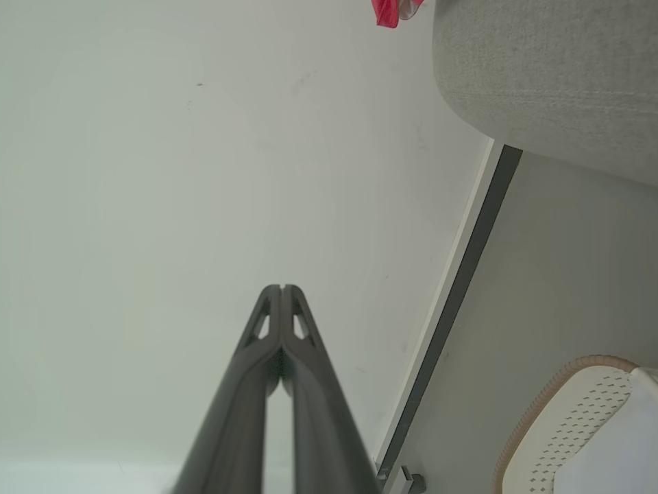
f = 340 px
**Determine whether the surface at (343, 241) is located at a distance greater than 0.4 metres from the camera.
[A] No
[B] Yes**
[B] Yes

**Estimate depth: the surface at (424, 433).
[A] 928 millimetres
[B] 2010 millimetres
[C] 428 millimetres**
[A] 928 millimetres

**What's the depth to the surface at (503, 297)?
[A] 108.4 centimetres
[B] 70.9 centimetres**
[B] 70.9 centimetres

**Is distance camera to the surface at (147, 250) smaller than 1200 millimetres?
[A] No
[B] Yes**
[B] Yes

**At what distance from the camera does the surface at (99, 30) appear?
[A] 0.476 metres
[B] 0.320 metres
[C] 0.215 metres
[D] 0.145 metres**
[A] 0.476 metres

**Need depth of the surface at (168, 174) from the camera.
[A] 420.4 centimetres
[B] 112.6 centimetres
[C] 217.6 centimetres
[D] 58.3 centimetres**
[D] 58.3 centimetres

